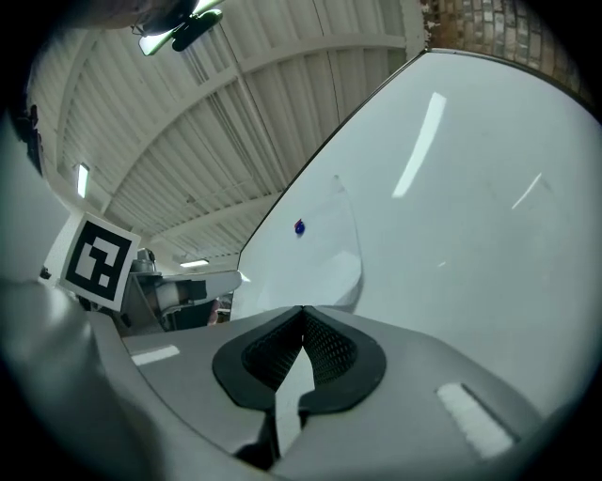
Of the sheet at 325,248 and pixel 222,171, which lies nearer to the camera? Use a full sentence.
Of the sheet at 325,248 and pixel 222,171, the camera is closer to the sheet at 325,248.
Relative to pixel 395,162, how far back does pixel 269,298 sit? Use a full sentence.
Pixel 269,298 is more remote from the camera than pixel 395,162 by 0.176 m.
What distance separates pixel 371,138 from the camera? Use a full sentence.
Pixel 371,138 is at a depth of 0.202 m.
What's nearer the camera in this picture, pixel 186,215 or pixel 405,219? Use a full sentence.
Measured from the camera, the closer of pixel 186,215 and pixel 405,219 is pixel 405,219.
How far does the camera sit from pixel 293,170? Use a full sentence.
The camera sees pixel 293,170 at a depth of 1.642 m.
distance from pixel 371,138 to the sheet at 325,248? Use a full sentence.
The vector from pixel 371,138 to the sheet at 325,248 has a length of 0.207 m.
